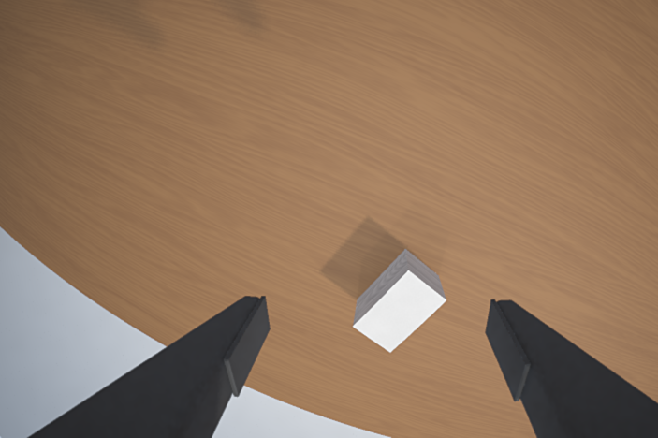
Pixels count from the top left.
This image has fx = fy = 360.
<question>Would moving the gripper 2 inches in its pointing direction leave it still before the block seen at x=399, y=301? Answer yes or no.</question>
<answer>Yes</answer>
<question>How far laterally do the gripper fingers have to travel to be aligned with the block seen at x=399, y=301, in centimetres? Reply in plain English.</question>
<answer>The lateral offset of the block seen at x=399, y=301 from the gripper fingertips is 1.2 centimetres right.</answer>
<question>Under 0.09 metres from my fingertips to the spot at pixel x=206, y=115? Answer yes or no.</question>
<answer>No</answer>
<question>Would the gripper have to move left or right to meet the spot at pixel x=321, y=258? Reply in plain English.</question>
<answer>To reach the spot at pixel x=321, y=258, the hand has to go left.</answer>
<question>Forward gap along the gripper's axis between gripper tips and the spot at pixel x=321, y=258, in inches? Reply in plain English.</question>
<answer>Ignoring sideways offset, the spot at pixel x=321, y=258 is ahead of the fingertips along the tool axis by 5.7 inches.</answer>
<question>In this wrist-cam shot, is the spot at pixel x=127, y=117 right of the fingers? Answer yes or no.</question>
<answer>No</answer>
